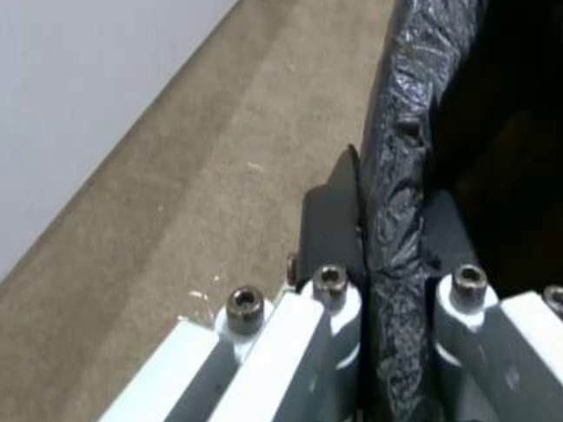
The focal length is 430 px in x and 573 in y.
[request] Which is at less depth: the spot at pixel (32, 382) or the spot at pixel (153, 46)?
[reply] spot at pixel (32, 382)
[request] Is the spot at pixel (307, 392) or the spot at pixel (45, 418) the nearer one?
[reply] spot at pixel (307, 392)
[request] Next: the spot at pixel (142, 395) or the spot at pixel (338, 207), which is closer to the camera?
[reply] spot at pixel (142, 395)
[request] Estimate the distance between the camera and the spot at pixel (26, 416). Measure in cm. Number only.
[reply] 48.5
